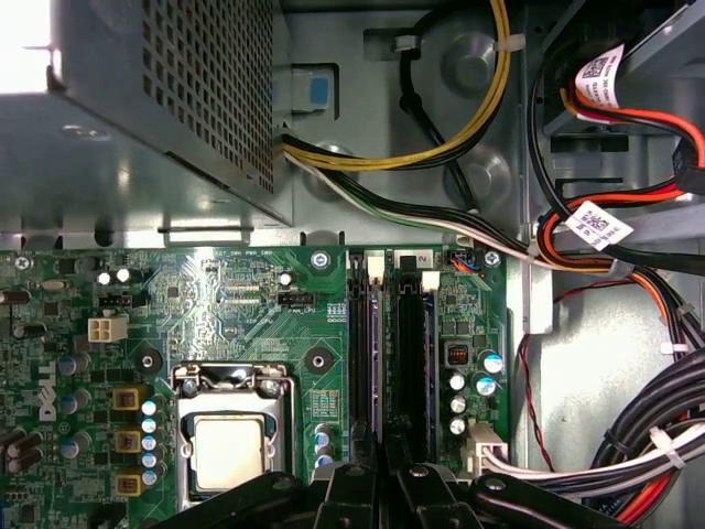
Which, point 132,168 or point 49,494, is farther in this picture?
point 49,494

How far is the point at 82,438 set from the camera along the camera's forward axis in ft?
0.62

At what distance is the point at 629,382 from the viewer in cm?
19.8

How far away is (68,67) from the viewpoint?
0.05m

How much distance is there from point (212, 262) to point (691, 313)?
182 mm

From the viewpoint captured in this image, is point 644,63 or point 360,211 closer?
point 644,63

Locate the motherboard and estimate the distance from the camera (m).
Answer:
(219,292), 0.189 m

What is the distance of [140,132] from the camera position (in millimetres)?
66

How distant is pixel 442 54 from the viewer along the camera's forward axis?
197mm

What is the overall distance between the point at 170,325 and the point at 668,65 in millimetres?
200

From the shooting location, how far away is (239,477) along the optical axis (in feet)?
0.60

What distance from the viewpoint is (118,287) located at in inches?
7.48

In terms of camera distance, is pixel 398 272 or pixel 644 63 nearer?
pixel 644 63

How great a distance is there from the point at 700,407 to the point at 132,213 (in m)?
0.19

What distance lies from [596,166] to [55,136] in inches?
7.77

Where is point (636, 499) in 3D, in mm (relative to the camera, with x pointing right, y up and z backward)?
(88, -71, -133)

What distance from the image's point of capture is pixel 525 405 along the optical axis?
0.630ft

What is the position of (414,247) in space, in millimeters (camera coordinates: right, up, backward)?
(27, 10, -186)
